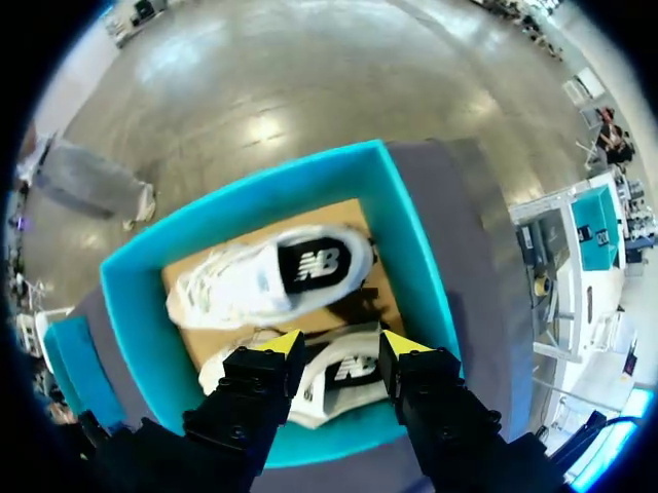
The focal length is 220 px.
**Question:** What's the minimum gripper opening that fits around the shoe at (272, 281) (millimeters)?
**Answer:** Approx. 79 mm

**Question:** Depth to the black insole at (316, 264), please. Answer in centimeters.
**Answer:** Approx. 25.2 cm

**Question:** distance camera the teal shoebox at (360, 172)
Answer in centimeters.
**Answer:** Approx. 22.7 cm

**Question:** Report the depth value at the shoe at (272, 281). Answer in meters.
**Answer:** Approx. 0.180 m

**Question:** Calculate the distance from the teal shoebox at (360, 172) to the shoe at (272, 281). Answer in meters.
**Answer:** Approx. 0.147 m

